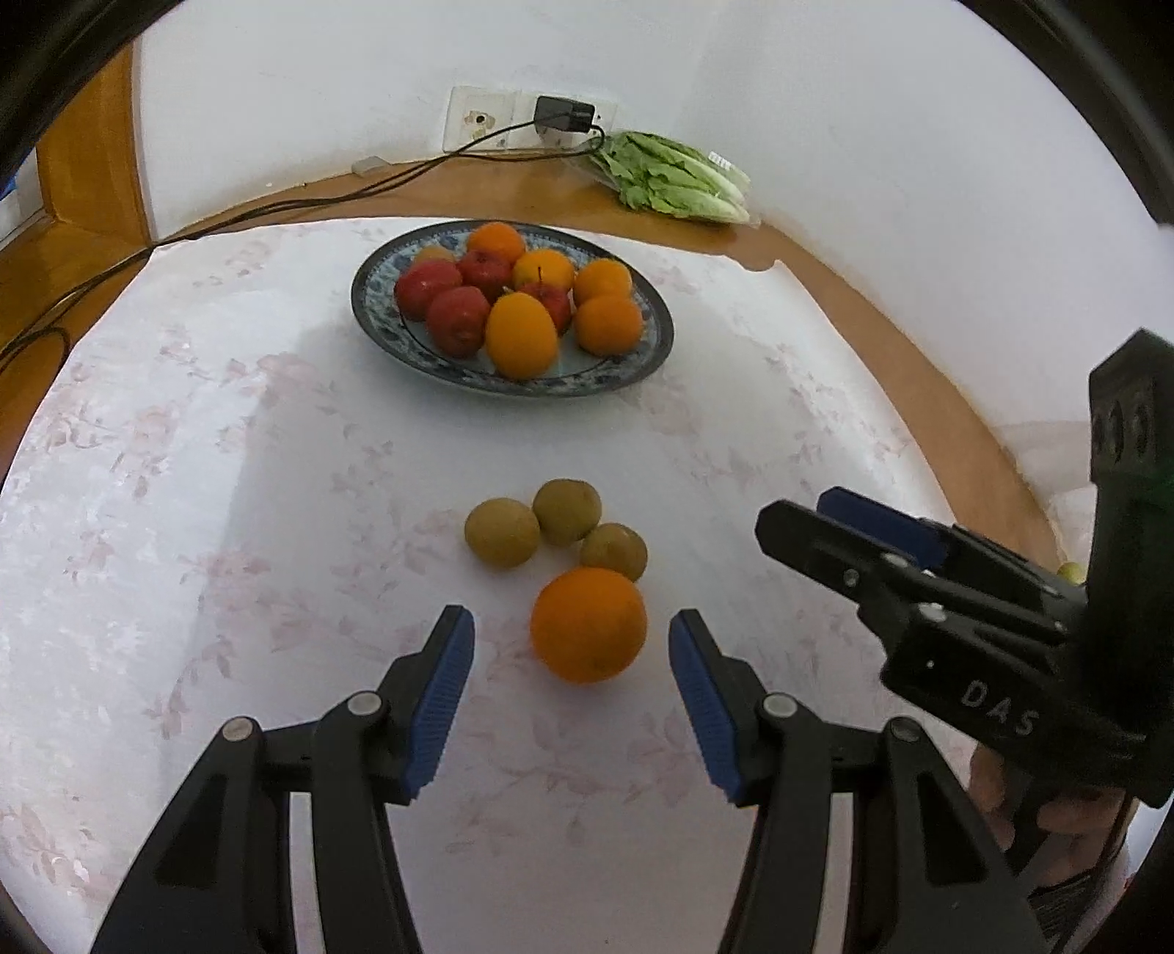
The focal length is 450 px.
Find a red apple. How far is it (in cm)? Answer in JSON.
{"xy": [425, 279], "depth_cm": 18.6}
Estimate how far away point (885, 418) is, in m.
0.281
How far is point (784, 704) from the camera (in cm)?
7.4
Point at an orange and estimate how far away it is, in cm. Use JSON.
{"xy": [588, 621], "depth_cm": 12.1}
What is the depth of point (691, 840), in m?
0.116
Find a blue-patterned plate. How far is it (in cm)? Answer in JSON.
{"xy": [577, 376], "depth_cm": 20.8}
